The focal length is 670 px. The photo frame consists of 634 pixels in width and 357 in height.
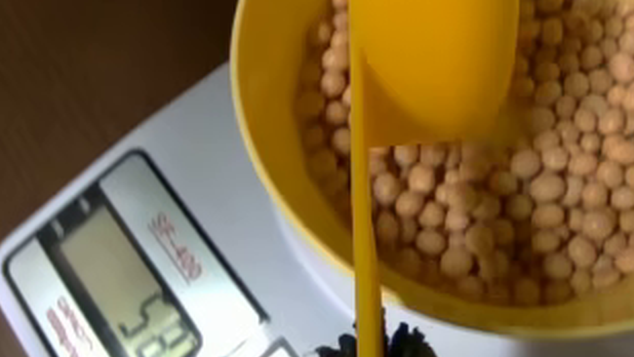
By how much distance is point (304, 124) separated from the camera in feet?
0.501

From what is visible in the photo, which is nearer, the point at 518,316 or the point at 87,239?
the point at 518,316

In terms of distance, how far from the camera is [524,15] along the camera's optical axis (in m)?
0.165

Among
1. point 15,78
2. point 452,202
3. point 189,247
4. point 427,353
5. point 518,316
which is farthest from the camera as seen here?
point 15,78

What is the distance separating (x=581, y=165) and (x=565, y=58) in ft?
0.097

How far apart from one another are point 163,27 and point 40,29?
0.048 meters

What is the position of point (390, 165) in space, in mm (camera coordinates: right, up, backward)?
(18, 3, -157)

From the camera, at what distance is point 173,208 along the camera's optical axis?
0.639 ft

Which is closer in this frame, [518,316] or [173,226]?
[518,316]

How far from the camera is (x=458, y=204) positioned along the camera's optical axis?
0.150 meters

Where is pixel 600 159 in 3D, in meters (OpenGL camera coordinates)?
(0.068, 0.005, -0.154)

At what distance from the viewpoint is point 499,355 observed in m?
0.154

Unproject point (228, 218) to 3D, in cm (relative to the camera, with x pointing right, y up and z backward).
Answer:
(-2.4, -1.1, -19.0)

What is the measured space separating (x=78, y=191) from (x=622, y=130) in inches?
6.05

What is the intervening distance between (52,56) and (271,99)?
0.137 metres

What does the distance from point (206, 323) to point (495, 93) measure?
105 mm

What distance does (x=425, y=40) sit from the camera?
110 millimetres

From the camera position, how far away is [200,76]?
0.769ft

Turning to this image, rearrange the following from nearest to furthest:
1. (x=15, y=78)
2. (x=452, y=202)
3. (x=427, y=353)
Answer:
(x=427, y=353)
(x=452, y=202)
(x=15, y=78)

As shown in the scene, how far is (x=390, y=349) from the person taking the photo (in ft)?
0.280

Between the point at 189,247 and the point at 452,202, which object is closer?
the point at 452,202

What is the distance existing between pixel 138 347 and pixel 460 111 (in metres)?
0.116

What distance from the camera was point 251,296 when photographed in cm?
18.1
